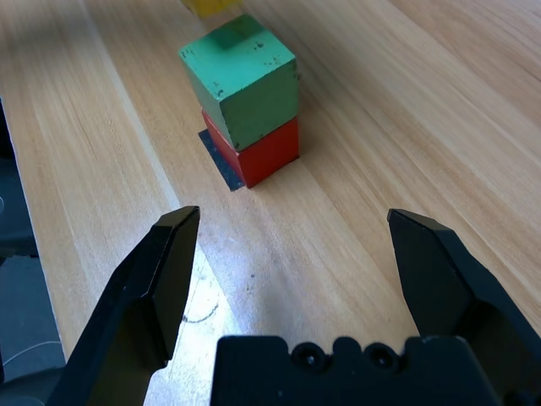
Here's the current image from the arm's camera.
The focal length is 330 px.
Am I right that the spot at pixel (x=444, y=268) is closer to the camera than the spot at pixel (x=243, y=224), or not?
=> Yes
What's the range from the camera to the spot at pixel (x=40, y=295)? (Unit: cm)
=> 91.5
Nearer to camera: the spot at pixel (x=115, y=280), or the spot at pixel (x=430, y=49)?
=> spot at pixel (x=115, y=280)
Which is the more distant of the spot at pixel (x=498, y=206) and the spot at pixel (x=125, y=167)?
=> spot at pixel (x=125, y=167)
